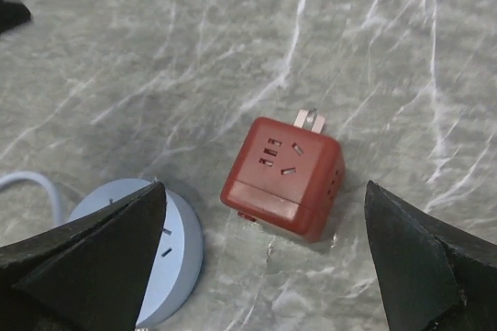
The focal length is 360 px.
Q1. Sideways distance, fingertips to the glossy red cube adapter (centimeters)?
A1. right by 1.1 centimetres

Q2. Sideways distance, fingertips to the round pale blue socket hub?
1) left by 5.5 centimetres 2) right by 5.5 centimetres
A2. 1

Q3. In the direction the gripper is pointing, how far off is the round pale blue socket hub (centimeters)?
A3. 1.4 centimetres

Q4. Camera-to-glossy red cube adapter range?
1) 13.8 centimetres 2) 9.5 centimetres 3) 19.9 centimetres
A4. 3

